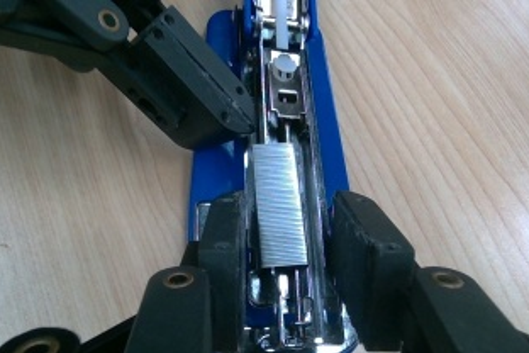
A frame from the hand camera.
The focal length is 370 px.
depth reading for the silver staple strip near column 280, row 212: 9.0 cm
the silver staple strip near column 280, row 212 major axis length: 3.0 cm
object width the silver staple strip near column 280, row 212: 1.1 cm
